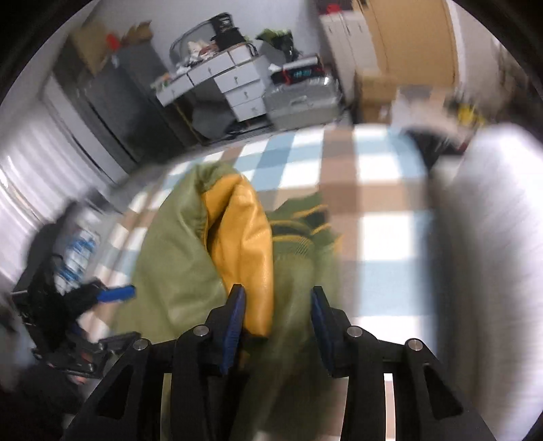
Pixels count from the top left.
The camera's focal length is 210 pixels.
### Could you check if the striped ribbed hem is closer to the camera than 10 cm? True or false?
false

